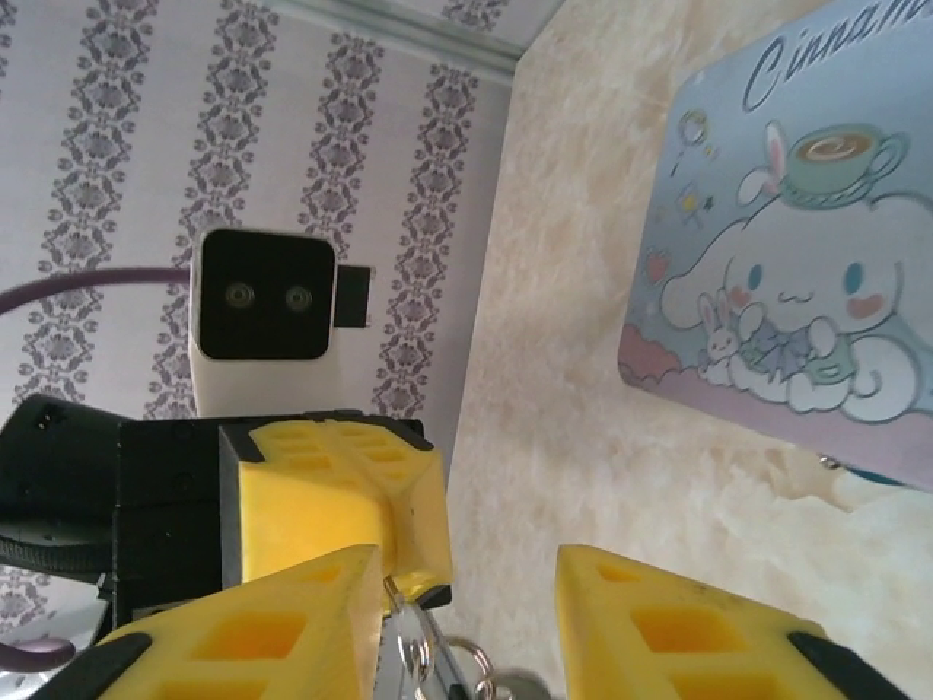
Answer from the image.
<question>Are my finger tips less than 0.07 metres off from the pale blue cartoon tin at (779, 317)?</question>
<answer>nope</answer>
